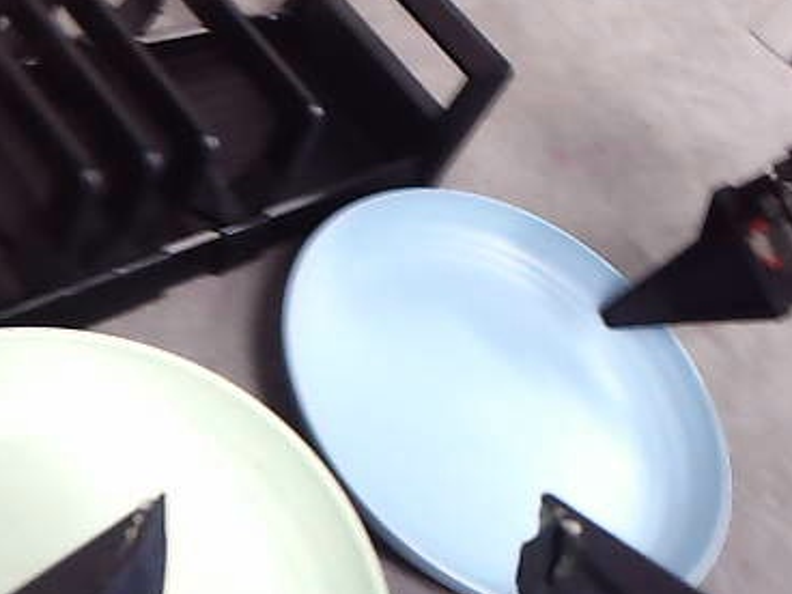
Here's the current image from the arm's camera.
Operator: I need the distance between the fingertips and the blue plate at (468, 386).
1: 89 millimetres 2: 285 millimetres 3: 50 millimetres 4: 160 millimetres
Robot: 2
